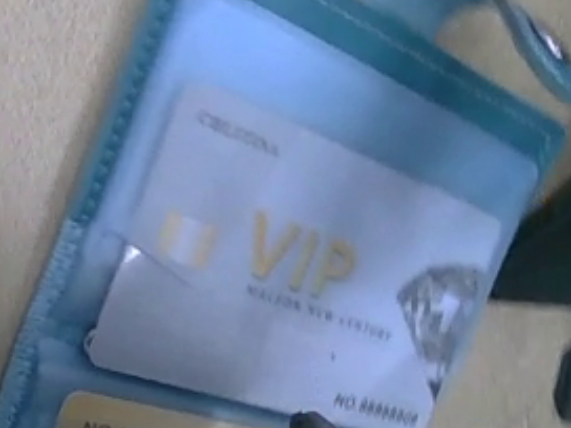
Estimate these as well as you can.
For grasp planning: is the width of the pale white credit card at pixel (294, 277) more than 5 inches? Write 1 for yes and 0 for no.
=> 0
The blue wallet remains still. In the picture, must the pale white credit card travel down or up to get to it?
=> Up
